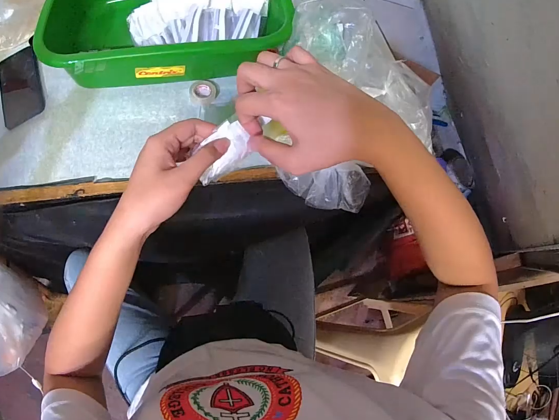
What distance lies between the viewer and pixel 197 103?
45.3 cm

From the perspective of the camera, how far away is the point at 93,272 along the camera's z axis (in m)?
0.259

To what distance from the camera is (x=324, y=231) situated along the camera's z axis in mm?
884

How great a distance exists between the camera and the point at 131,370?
492 millimetres

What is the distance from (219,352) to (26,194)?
36.6cm

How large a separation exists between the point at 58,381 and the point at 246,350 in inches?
10.05

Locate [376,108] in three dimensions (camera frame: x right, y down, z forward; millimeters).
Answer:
(80, -81, 238)

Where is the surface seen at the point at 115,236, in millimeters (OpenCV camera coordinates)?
(-147, 25, 257)

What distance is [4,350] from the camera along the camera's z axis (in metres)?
0.383

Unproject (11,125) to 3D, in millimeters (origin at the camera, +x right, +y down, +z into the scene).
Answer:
(-427, -136, 359)

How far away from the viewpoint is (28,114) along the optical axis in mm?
375

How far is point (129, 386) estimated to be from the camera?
1.597 ft

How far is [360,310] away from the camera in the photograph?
3.959ft

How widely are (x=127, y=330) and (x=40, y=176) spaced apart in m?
0.328

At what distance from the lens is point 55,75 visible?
0.405 meters
